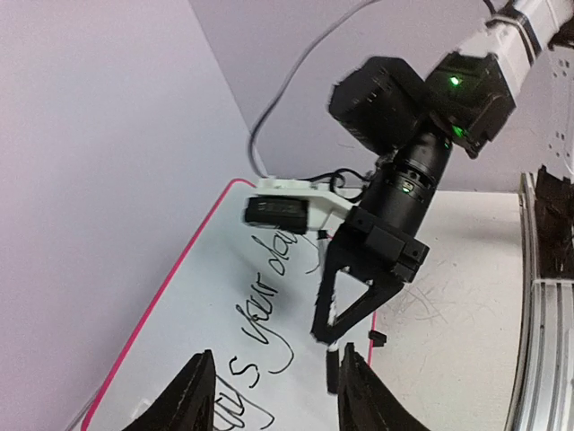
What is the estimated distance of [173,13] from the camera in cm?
65.7

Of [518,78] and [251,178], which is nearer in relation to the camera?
[518,78]

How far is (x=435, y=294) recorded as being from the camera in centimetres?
45.5

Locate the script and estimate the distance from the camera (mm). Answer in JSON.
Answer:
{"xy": [260, 332], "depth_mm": 338}

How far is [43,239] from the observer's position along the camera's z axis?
1.568ft

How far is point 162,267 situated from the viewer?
707mm

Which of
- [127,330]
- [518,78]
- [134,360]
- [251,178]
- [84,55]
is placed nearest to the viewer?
[518,78]

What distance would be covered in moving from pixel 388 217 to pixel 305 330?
8.48 inches

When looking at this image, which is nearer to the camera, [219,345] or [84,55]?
[219,345]

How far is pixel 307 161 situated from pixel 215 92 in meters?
0.329

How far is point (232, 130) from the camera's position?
864 millimetres

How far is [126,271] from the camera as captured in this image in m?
0.629

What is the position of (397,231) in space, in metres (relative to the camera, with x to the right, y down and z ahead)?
(0.083, 0.015, 0.202)

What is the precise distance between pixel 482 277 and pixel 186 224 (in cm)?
67.3

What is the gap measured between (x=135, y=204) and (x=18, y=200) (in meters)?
0.270

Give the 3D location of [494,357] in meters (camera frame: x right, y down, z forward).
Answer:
(0.304, 0.208, 0.322)

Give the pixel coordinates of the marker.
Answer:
(332, 370)

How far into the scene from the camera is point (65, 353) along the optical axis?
1.645ft

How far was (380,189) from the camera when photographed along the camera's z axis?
229 mm
